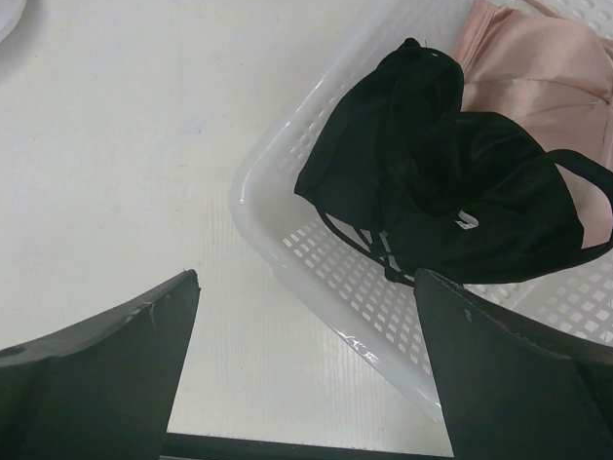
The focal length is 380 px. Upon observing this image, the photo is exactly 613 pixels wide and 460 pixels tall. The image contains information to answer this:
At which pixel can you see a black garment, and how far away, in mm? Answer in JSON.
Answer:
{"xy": [435, 190], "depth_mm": 262}

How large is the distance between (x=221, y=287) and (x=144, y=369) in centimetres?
26.7

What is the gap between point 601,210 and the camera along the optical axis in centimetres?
23.5

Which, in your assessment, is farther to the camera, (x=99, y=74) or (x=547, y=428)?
(x=99, y=74)

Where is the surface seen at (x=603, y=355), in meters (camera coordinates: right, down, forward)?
(0.053, 0.023, 0.067)

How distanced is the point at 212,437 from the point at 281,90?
0.34m

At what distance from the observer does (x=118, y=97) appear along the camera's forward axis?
375mm

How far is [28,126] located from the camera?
0.40 metres

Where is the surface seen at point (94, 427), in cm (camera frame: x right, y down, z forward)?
(-4.4, 4.1, 7.8)

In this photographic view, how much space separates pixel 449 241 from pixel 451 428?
195 millimetres

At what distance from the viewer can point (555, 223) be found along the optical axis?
0.814 feet

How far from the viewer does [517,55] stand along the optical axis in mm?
264

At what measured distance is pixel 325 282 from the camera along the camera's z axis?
24.8 cm

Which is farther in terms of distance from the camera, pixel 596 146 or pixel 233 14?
pixel 233 14

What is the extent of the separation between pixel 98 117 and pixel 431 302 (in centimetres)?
37.9

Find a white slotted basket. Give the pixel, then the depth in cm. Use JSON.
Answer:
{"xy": [318, 268], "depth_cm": 25.6}

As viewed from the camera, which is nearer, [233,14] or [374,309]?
[374,309]

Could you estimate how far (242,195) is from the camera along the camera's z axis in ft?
0.81

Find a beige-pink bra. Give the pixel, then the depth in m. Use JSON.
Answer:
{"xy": [542, 73], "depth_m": 0.257}

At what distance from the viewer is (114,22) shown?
37.2cm
